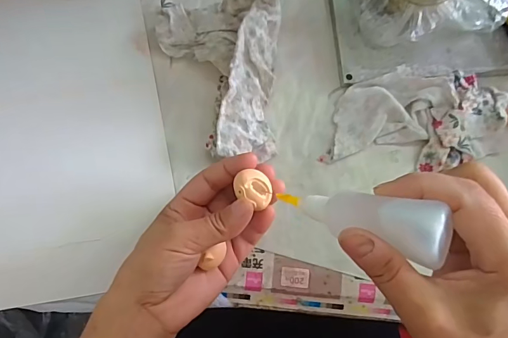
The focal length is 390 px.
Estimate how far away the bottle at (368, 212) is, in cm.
22.3
